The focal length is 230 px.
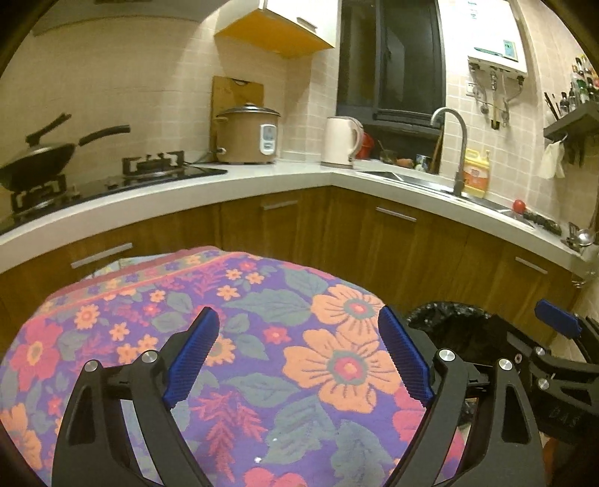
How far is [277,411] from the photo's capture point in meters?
0.158

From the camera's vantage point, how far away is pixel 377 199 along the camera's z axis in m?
0.728

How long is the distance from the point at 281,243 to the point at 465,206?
23.16 inches

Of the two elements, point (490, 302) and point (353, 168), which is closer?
point (490, 302)

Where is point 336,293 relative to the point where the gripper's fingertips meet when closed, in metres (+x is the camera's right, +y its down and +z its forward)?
(0.051, 0.029, 0.181)

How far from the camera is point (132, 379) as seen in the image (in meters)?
0.053

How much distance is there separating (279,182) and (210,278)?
0.389 m

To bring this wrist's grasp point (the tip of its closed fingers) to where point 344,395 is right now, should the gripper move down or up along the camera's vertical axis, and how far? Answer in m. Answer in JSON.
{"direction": "down", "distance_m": 0.098}

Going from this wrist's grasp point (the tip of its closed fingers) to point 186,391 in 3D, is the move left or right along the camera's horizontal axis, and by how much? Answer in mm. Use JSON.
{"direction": "left", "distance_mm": 44}

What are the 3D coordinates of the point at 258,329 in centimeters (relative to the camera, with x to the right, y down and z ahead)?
(-4.7, 9.2, 24.6)

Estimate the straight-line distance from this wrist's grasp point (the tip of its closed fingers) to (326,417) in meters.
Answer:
0.112

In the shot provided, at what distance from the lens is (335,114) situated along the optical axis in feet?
4.335

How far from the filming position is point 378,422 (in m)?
0.146

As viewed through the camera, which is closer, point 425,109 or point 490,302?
point 490,302

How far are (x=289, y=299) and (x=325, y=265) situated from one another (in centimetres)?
67.7

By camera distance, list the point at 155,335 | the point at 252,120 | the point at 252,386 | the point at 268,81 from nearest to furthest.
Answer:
the point at 252,386
the point at 155,335
the point at 252,120
the point at 268,81

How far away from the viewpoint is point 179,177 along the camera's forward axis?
1.594ft

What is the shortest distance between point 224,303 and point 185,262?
0.132 metres

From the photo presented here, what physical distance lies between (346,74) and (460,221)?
1.344 m

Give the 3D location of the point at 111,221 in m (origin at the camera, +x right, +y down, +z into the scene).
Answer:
(-0.348, -0.048, 0.319)

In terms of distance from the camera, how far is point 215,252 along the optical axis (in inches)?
15.51

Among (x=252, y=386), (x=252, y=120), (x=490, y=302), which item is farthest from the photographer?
(x=252, y=120)

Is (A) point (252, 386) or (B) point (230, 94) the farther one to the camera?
(B) point (230, 94)

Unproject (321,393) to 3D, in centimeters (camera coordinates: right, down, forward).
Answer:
(1.9, 13.0, 17.7)

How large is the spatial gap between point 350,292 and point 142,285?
31.2 cm

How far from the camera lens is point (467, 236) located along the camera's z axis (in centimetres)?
55.9

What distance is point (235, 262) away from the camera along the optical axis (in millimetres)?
369
